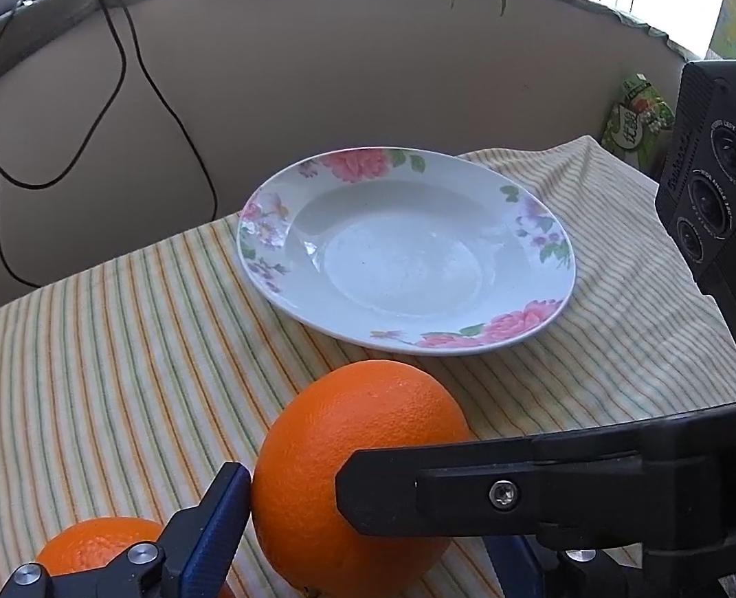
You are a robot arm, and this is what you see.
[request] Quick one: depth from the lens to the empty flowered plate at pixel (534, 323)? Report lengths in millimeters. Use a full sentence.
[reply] From where the picture was taken, the empty flowered plate at pixel (534, 323) is about 173 mm away.
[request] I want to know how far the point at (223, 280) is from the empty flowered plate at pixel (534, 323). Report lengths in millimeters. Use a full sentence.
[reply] The segment joining the point at (223, 280) and the empty flowered plate at pixel (534, 323) has a length of 162 mm.
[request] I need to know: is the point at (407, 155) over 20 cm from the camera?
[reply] Yep.
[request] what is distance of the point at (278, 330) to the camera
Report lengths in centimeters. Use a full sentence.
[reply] The distance between the lens and the point at (278, 330) is 20 cm.
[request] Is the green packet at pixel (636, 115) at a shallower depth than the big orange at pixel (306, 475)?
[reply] Nope.
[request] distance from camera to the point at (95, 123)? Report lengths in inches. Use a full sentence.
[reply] The z-distance from the camera to the point at (95, 123) is 12 in.
